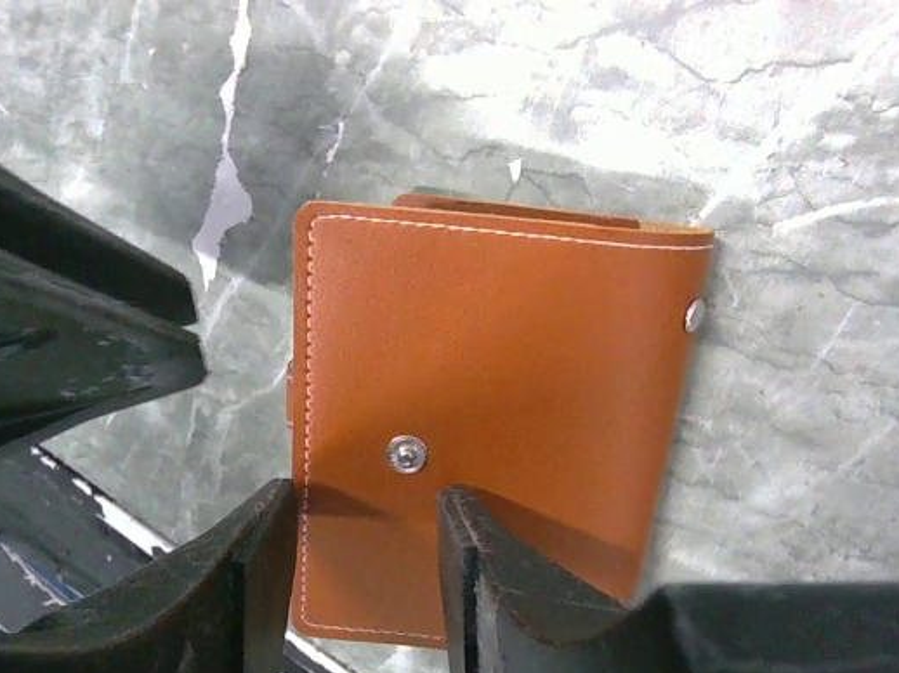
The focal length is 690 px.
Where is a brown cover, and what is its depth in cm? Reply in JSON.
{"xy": [512, 337], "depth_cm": 13.4}
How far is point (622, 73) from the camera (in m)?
0.134
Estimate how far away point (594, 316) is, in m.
0.130
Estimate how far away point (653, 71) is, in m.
0.131
